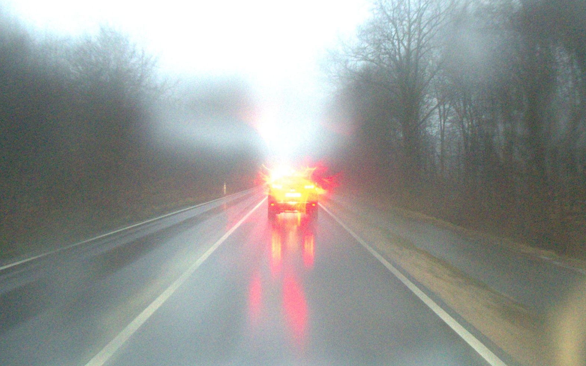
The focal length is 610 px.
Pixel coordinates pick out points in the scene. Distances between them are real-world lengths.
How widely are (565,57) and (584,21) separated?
3775 millimetres

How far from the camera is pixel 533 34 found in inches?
757

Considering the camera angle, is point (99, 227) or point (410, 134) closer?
point (99, 227)

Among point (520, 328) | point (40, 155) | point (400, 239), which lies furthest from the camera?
point (40, 155)

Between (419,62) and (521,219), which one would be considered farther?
(419,62)

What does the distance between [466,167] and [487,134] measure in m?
2.05

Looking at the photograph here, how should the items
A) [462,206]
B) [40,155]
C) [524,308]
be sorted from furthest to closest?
[462,206]
[40,155]
[524,308]

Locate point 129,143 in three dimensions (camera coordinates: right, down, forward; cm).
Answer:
(-1152, -266, 4283)

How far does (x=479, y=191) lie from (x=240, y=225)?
13.4 metres

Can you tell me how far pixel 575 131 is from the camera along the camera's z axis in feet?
61.7

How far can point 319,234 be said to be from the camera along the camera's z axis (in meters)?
20.1

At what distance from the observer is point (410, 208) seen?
4391cm

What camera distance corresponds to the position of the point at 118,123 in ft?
150

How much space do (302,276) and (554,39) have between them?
34.4 feet

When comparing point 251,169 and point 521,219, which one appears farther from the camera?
point 521,219

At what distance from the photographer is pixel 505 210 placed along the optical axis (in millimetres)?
22919

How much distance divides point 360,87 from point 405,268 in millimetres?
32371

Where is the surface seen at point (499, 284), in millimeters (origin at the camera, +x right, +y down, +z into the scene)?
(3157, 1486, 9246)

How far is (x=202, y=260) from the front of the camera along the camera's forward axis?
424 inches

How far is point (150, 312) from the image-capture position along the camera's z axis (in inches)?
266

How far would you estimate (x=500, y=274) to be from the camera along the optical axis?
414 inches

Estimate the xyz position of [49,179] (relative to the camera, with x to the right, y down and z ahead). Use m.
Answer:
(-11.06, -0.13, 27.79)

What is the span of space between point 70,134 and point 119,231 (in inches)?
592
